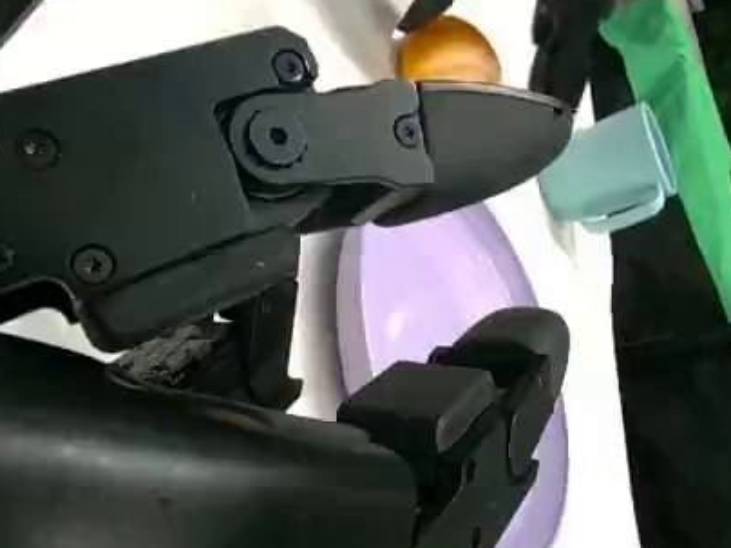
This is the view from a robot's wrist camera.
the plate z distance from camera ... 33.6 cm
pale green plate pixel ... no pale green plate in view
